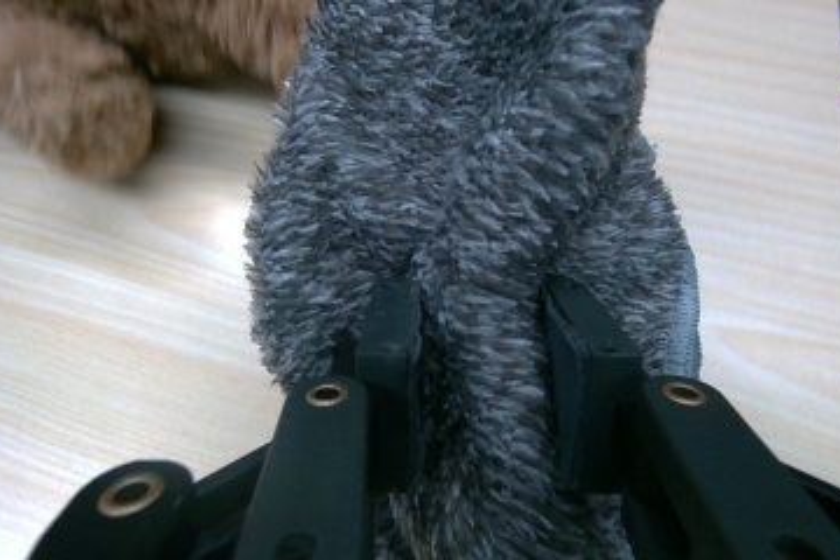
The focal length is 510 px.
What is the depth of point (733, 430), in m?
0.06
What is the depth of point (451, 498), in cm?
8.9
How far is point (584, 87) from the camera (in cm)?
8.5
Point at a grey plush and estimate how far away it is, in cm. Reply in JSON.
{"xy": [465, 176], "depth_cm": 9.5}
